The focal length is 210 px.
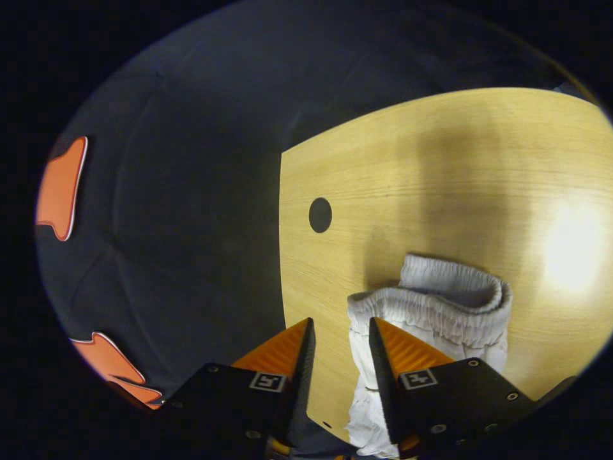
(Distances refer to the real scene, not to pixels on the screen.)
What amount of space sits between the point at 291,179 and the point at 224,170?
0.496ft

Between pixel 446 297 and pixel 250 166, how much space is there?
1.464 feet

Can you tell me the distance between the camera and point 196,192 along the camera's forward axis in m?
0.38

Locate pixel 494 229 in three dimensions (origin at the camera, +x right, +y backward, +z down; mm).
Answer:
(165, -124, -2)

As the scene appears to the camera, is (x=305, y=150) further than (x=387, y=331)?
Yes

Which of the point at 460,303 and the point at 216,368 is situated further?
the point at 460,303

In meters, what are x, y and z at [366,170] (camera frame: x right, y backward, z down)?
(0.078, -0.252, -0.090)

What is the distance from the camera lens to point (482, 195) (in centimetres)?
13.4

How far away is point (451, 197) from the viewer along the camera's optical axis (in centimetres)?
16.2

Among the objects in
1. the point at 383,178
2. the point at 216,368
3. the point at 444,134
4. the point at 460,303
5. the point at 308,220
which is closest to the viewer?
the point at 216,368

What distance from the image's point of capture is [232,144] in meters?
0.41

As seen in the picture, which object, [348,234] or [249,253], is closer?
[348,234]

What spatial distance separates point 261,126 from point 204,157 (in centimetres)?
14.6

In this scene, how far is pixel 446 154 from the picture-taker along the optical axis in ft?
0.53

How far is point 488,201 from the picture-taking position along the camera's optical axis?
129 mm

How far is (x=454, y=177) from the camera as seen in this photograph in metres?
0.16

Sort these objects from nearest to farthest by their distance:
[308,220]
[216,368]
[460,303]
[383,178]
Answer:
[216,368] → [460,303] → [383,178] → [308,220]

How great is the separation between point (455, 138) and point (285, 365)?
0.26 metres

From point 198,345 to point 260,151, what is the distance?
0.51m

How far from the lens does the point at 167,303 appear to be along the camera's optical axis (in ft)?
1.08

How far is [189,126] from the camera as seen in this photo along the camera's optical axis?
339 mm

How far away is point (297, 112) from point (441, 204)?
15.19 inches

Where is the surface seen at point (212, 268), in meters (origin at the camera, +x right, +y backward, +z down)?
(-0.194, -0.384, 0.086)
